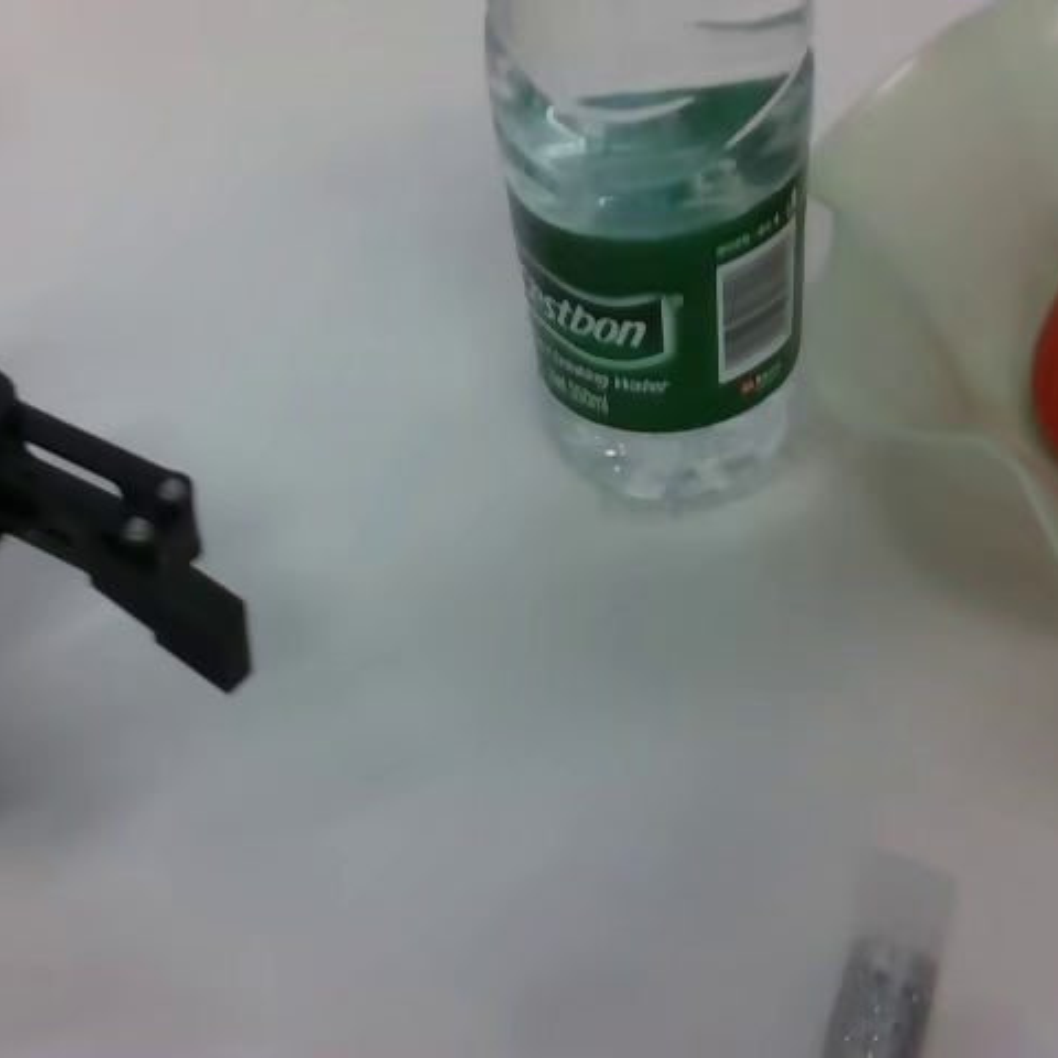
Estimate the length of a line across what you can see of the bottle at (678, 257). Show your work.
True span ~ 5.6 cm
Edge pixels: (519, 257), (803, 257)
Span in the image = 803 - 519 = 284 px
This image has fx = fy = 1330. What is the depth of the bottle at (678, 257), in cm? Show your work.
Distance = focal length * true span / span in the image = 1330 * 5.6 / 284 = 26.2 cm
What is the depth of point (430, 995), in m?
0.24
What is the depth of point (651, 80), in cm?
22.8
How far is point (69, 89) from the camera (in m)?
0.48
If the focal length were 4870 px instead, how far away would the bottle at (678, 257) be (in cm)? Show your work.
Distance = focal length * true span / span in the image = 4870 * 5.6 / 284 = 96.0 cm
